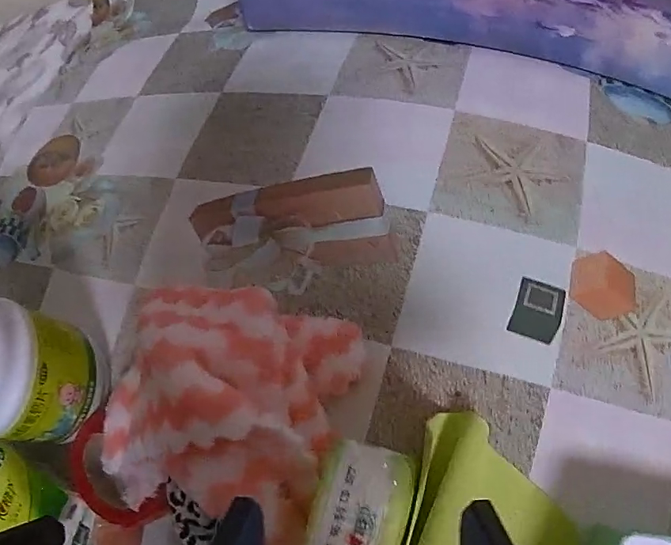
- Distance from camera: which is greater, point <521, 540> or point <281, 274>?
= point <281, 274>
- Give the 3D distance separating point <480, 514> and point <471, 458>. Measure in inches. Roughly is fine. Leave out the unit.
= 3
- I need to know which is nearer the camera, point <471, 458> or point <162, 376>.
= point <162, 376>
